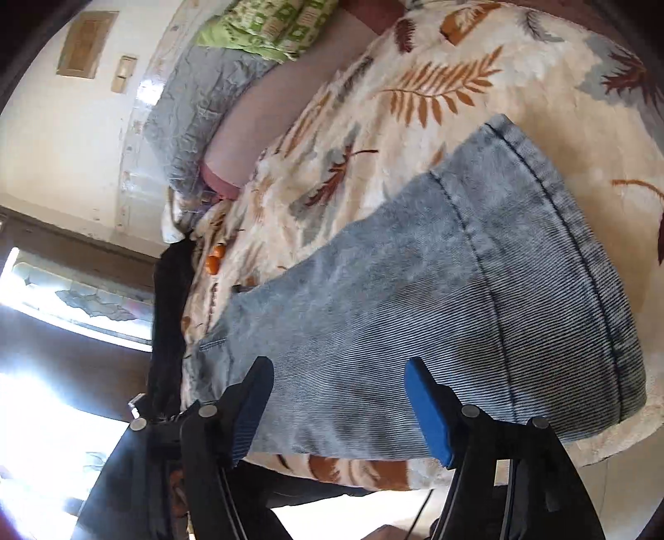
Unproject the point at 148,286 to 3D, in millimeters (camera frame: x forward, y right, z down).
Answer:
(1229, -1120, -40)

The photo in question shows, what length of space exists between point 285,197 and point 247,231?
0.635 feet

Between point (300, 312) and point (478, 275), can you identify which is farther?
point (300, 312)

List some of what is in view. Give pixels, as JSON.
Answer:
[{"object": "hem", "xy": [593, 258]}]

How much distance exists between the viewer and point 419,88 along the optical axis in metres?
0.203

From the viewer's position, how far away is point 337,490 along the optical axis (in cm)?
46.9

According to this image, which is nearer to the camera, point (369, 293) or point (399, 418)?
point (399, 418)

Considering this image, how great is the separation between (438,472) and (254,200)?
0.569 m

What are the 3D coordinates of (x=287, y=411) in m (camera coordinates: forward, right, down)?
(0.212, -0.044, 0.107)

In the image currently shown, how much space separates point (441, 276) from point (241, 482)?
0.516m

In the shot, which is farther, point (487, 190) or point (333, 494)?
point (333, 494)

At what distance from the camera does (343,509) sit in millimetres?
706

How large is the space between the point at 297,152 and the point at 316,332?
1.111ft

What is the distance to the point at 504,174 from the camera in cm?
10.3

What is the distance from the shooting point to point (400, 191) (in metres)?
0.157

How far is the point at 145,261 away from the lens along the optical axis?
1.243 meters

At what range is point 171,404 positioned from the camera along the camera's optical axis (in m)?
0.651

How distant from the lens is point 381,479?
0.494 ft
